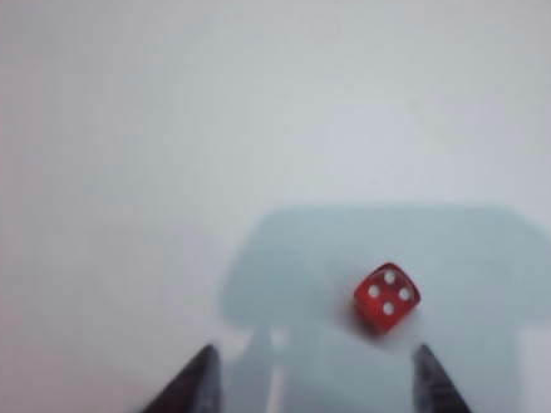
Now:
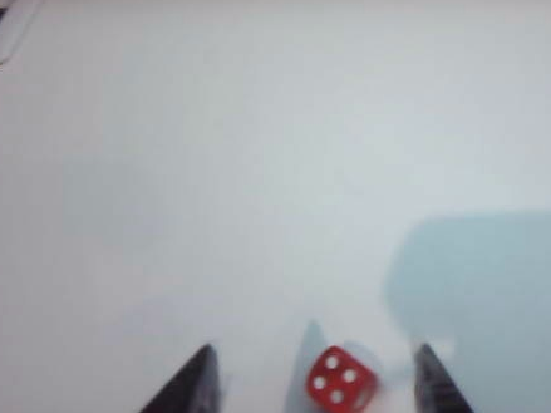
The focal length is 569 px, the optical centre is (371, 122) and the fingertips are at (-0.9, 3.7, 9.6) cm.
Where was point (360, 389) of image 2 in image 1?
[408, 309]
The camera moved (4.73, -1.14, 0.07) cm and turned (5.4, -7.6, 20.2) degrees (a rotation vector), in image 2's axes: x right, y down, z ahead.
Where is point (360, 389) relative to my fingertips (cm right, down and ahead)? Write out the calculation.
Same point in image 1: (408, 309)
Lens distortion: small
Corrected for the turn = (408, 309) rotated by (-5.4, 7.6, -20.2) degrees = (563, 335)
Parallax in x = 563 - 360 = 203 px
Pixels from centre = 563 - 371 = 192 px
Depth = (focal length · move right - pixels from centre · move ahead) / parallax = (569 · 4.73 - 192 · 0.07) / 203 = (2691.37 - 13.44) / 203 = 2677.93 / 203 = 13.2 cm
Right of the camera = (x - centre x) · depth / focal length = (360 - 371) · 13.2 / 569 = -0.3 cm
Down from the camera = (y - centre y) · depth / focal length = (389 - 122) · 13.2 / 569 = 6.2 cm
From the fingertips = (right, down, depth) - fingertips = (-0.3, 6.2, 13.2) - (-0.9, 3.7, 9.6) = (0.6, 2.5, 3.6) cm
Between the fingers? no
